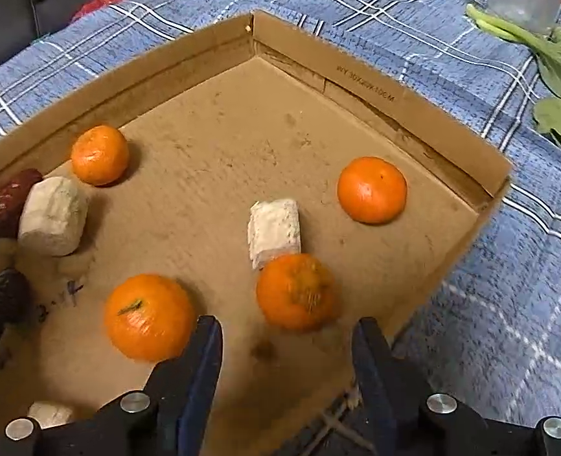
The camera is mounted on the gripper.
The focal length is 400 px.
[request] distance from camera to point 298,441, in centimeters?
[reply] About 14.2 centimetres.
[request] Point 60,170 closer than 30 centimetres to the lens?
[reply] Yes.
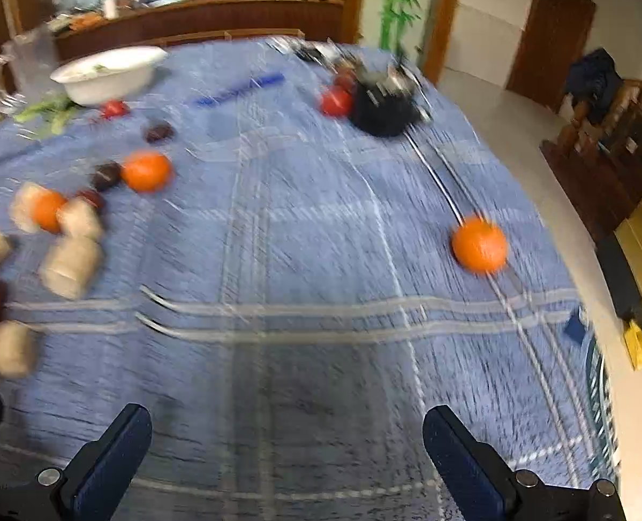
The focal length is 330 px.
[request] distance from camera to point 476,368, in centimeters?
[reply] About 14.1 centimetres.
[request] Point 69,303 closer than 30 centimetres to the lens?
[reply] Yes.
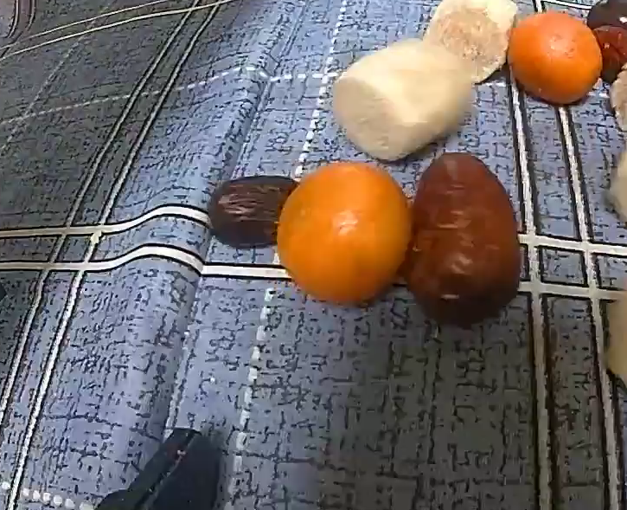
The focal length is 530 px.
[request] distance from camera to point 278,433, in centimeters?
[reply] About 11.8 centimetres.
[request] Point 310,293 closer than 20 centimetres to the lens?
[reply] Yes.
